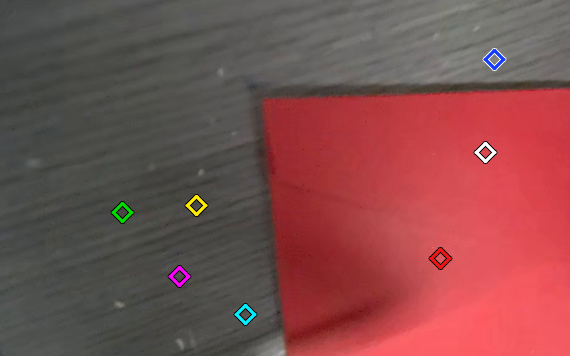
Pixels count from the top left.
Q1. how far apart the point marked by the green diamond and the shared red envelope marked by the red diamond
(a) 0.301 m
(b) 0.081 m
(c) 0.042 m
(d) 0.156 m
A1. (b) 0.081 m

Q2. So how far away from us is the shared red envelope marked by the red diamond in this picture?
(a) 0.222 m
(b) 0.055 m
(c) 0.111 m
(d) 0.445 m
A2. (c) 0.111 m

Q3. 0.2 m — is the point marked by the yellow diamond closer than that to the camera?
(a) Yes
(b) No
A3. (a) Yes

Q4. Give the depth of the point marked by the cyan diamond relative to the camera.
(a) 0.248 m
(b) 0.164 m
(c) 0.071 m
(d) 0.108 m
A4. (d) 0.108 m

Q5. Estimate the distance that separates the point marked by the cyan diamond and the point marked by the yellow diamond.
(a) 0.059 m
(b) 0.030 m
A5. (b) 0.030 m

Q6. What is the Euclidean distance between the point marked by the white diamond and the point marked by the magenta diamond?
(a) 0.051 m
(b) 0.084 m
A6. (b) 0.084 m

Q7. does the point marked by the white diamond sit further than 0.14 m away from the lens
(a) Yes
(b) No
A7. (b) No

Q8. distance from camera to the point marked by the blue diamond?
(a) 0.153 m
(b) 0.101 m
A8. (b) 0.101 m

